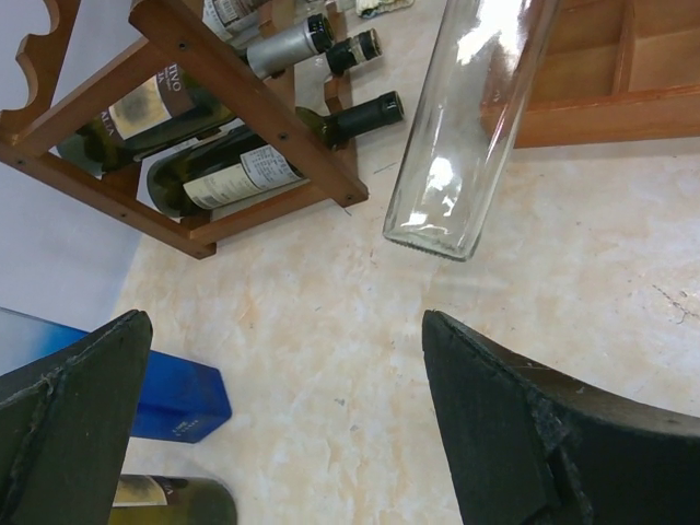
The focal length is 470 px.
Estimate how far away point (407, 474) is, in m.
0.351
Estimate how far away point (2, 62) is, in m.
0.563
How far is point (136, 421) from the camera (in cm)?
40.9
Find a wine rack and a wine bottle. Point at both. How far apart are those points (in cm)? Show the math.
Wine rack: at (16, 139), depth: about 38.8 cm
Wine bottle: at (230, 168), depth: about 49.4 cm
Offset across the image: about 16.5 cm
Depth offset = 49.4 - 38.8 = 10.6 cm
Total distance = sqrt(offset across the image^2 + depth offset^2) = sqrt(16.5^2 + 10.6^2) = 19.6 cm
